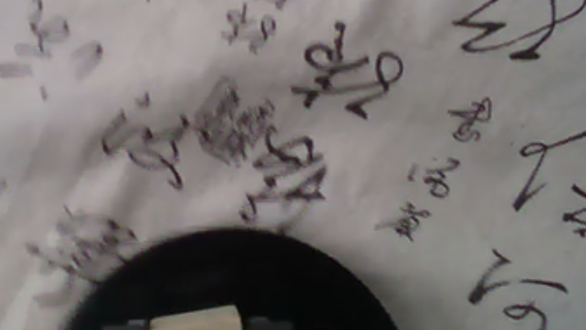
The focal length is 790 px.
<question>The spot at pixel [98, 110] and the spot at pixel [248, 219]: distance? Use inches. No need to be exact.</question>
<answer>Straight line: 3 in.</answer>
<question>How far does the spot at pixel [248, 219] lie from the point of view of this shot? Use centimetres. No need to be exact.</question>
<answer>Its depth is about 34 cm.</answer>
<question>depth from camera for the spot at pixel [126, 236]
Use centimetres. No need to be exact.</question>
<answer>34 cm.</answer>
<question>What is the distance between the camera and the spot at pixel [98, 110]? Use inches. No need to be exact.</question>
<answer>Depth: 13 in.</answer>
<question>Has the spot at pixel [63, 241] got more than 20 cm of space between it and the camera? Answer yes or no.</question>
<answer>yes</answer>
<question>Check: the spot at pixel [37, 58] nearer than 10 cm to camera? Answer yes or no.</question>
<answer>no</answer>
